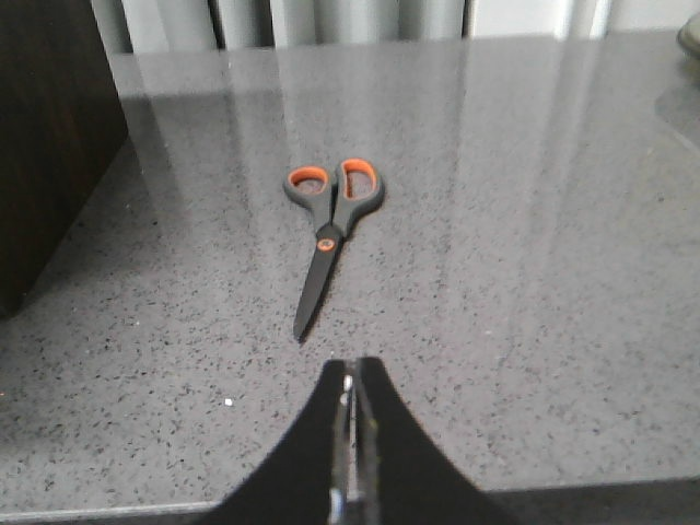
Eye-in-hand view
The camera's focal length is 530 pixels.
Operator: How far is it from the fingertips to the scissors at (x=336, y=201), in mm? A rough figure will do. Leave out the unit.
Robot: 295
